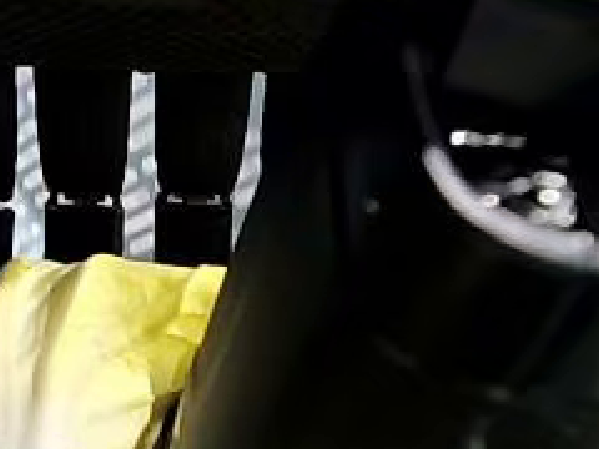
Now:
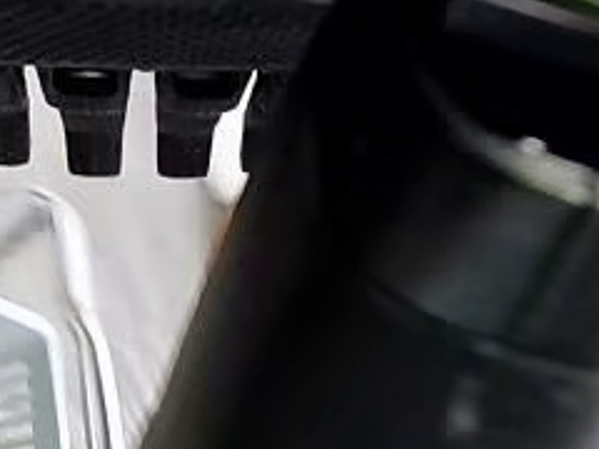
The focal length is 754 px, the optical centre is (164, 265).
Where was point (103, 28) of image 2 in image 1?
on the gripper
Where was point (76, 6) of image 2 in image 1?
on the gripper
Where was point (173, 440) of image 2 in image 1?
on the gripper
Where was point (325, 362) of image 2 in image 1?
on the gripper
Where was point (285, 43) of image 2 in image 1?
on the gripper
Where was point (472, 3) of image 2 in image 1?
on the gripper
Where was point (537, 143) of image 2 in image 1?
on the gripper
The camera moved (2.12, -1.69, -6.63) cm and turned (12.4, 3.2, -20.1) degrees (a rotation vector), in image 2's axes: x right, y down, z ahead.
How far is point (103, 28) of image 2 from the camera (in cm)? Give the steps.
Match in image 1: it moves with the camera, so can't triangulate
Depth ≈ 8.3 cm
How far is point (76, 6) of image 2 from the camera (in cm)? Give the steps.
Match in image 1: it moves with the camera, so can't triangulate
Depth ≈ 7.6 cm
